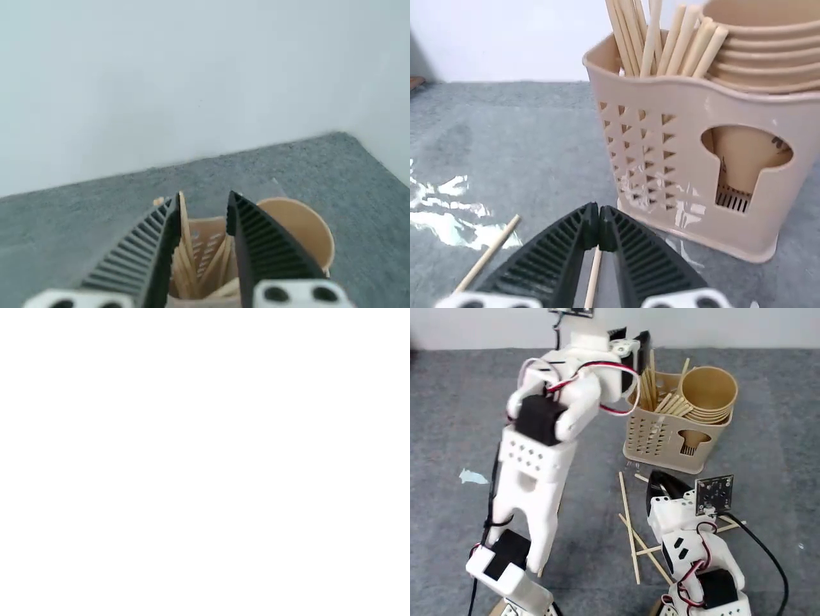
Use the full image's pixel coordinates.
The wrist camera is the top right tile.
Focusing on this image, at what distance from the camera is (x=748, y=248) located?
0.23 metres

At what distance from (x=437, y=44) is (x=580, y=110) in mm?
323

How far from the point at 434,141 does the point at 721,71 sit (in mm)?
433

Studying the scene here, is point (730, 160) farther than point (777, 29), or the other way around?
point (730, 160)

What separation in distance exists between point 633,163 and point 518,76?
1.322 feet

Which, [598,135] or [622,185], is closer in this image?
[622,185]

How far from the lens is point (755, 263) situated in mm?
236

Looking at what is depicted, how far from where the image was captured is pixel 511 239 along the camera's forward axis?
0.922 ft

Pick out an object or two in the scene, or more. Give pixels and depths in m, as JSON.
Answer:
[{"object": "chopstick", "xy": [593, 282], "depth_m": 0.240}, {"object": "basket", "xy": [685, 166], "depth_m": 0.199}]

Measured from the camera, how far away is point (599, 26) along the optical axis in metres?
0.44

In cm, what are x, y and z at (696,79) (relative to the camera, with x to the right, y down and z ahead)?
(3.8, -3.8, 14.7)

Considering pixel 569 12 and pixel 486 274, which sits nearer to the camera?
pixel 486 274

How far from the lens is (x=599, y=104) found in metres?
0.20

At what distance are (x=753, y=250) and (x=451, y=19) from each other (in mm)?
564

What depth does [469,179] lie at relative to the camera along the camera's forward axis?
1.164ft

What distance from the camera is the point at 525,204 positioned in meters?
0.31

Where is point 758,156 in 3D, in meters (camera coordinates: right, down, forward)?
(0.080, 0.001, 0.169)

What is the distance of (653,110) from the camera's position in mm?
178
